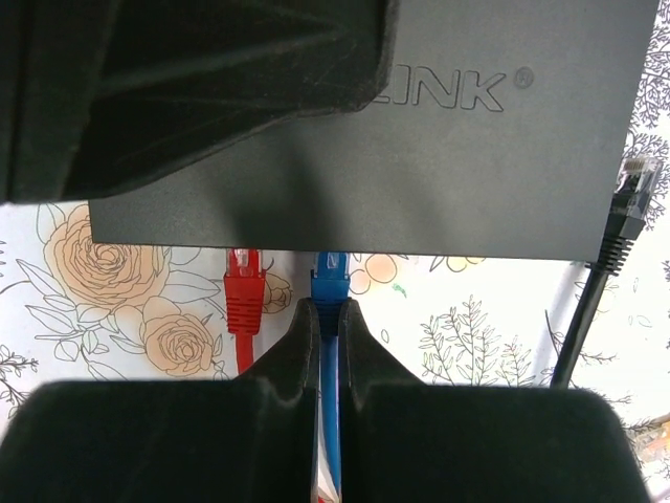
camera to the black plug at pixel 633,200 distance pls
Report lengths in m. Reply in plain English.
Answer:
In camera coordinates, the black plug at pixel 633,200 has a depth of 0.144 metres.
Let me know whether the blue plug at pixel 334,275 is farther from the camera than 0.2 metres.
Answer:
Nope.
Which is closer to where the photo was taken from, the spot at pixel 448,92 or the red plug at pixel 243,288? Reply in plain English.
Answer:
Of the spot at pixel 448,92 and the red plug at pixel 243,288, the one in front from the camera's view is the spot at pixel 448,92.
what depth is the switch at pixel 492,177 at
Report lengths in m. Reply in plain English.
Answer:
The scene depth at the switch at pixel 492,177 is 0.122 metres.
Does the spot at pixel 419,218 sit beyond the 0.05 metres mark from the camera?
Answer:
Yep.
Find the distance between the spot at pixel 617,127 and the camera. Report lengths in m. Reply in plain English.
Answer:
Looking through the camera, the spot at pixel 617,127 is about 0.120 metres away.
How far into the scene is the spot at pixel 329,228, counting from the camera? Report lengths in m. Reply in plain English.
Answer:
The depth of the spot at pixel 329,228 is 0.123 metres.
